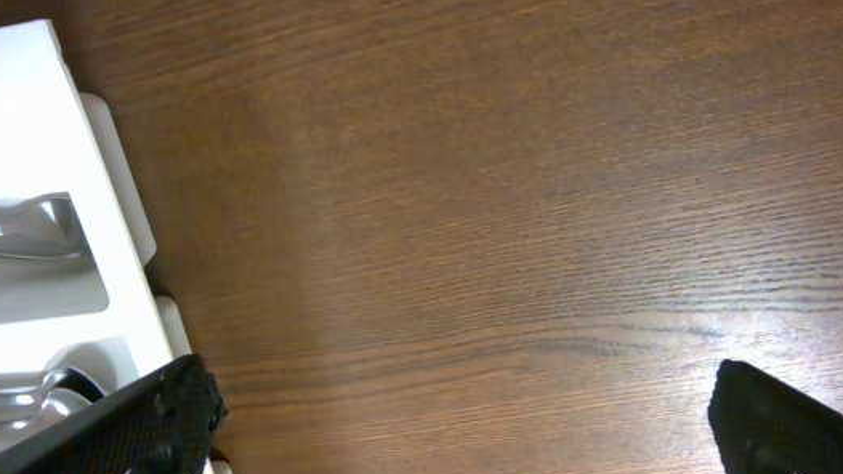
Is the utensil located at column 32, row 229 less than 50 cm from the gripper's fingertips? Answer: Yes.
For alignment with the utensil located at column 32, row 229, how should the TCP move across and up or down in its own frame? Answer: Left: 21.7 cm; down: 5.4 cm.
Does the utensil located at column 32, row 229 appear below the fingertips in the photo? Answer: No.
